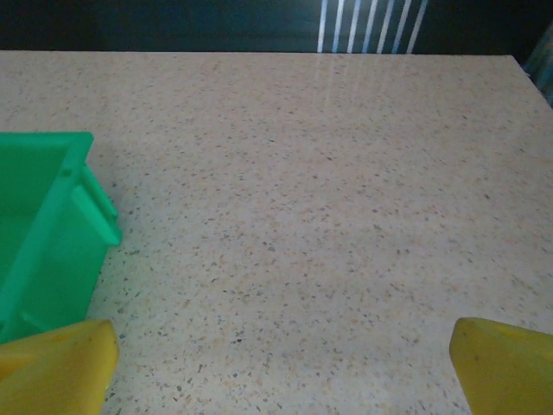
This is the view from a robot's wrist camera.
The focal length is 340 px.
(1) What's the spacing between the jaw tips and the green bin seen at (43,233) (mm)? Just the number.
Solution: 142
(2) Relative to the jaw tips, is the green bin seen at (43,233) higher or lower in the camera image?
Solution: higher
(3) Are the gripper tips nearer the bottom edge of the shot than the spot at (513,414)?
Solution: no
